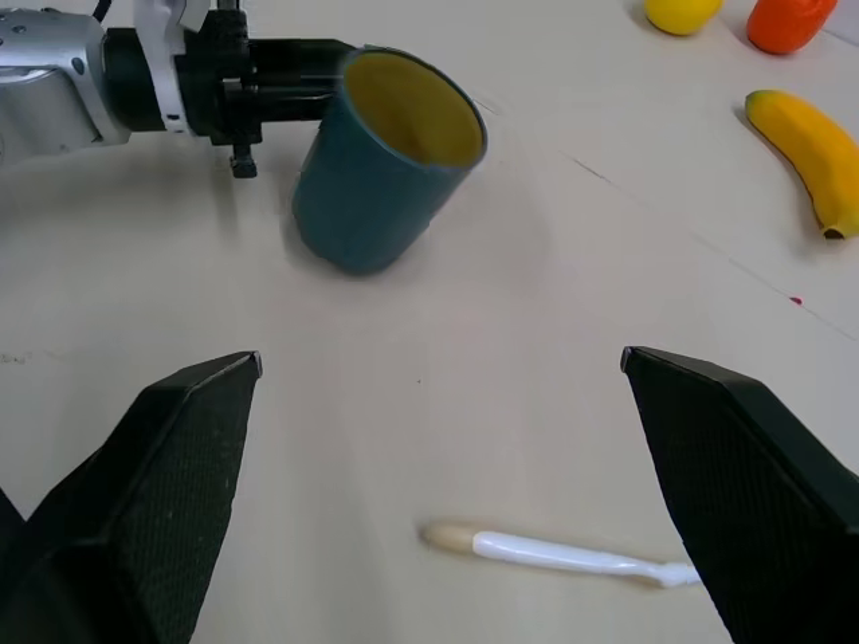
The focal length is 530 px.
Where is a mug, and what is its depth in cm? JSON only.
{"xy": [381, 161], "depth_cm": 23.4}
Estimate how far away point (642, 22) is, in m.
0.530
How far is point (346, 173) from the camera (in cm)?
24.7
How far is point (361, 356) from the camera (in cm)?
28.5
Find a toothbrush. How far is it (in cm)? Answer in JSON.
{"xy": [565, 553], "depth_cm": 25.7}
